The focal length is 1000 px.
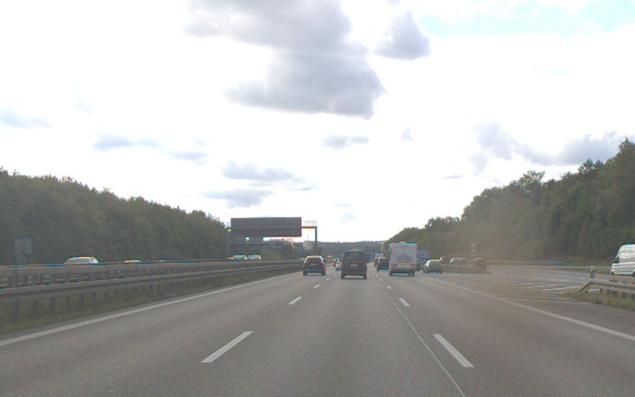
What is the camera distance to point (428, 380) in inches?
488

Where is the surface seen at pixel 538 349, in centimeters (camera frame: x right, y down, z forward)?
(374, 244, 1660)

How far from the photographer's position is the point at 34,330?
20.6 metres

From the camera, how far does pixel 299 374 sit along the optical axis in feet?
42.3

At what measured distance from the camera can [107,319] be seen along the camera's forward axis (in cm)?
2415

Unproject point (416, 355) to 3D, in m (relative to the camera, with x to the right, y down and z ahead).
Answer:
(1.56, 2.35, 15.54)

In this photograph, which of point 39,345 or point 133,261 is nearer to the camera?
point 39,345

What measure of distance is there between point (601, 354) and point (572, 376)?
3.25 metres

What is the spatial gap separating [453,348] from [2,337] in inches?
324

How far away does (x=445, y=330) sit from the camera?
821 inches

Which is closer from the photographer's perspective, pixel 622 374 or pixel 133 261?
pixel 622 374

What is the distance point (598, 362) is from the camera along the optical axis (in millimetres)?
14696

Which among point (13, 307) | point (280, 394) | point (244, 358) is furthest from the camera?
point (13, 307)

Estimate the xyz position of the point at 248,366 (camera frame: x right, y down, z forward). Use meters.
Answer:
(-0.96, 2.26, 14.05)

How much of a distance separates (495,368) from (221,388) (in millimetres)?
4204

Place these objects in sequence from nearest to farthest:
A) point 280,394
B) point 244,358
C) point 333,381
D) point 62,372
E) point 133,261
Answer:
point 280,394 → point 333,381 → point 62,372 → point 244,358 → point 133,261

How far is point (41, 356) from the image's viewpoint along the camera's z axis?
15303 millimetres

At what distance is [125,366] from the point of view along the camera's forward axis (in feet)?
45.4

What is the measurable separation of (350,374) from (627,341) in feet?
26.3

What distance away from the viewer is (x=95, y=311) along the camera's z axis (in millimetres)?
26104

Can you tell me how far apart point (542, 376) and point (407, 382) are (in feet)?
6.24

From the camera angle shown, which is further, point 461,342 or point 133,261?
point 133,261

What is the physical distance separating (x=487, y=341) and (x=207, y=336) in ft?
17.2
